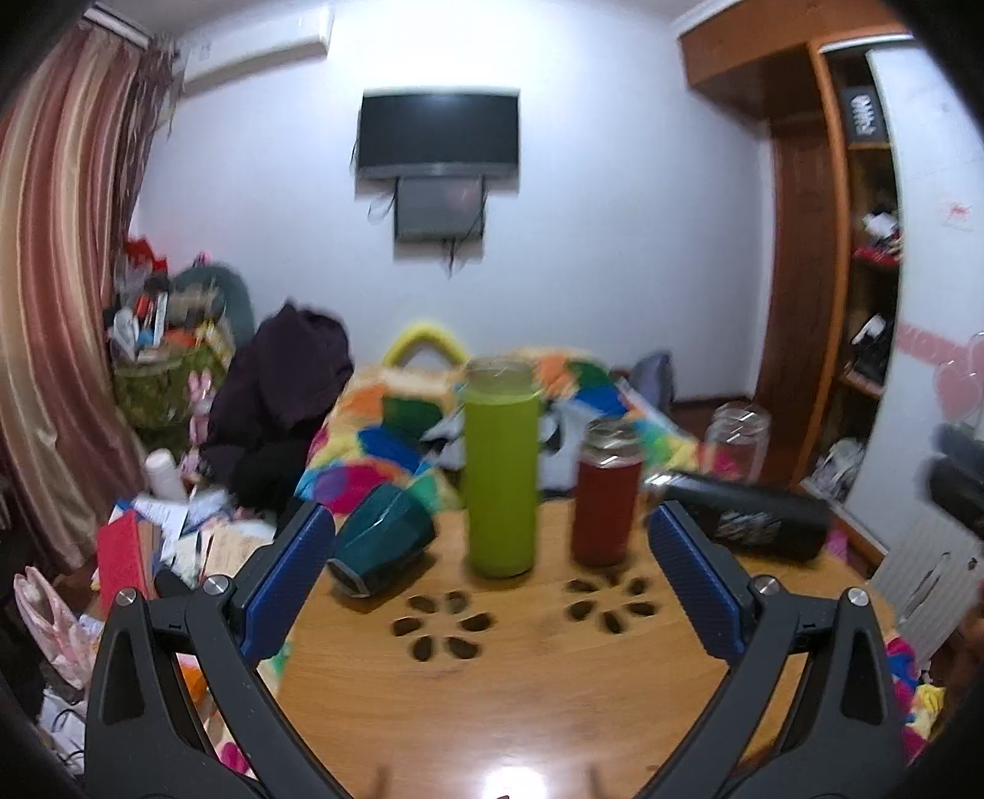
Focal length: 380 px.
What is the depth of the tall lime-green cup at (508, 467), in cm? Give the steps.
Actual size ≈ 5.4 cm
Opposite edges: (465, 467), (537, 467)
Size in pixels = 537 - 465 = 72 px
Depth = focal length * actual size / size in pixels = 380 * 5.4 / 72 = 28.5 cm
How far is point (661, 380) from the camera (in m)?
1.79
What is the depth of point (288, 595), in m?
0.07
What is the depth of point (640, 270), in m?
1.84
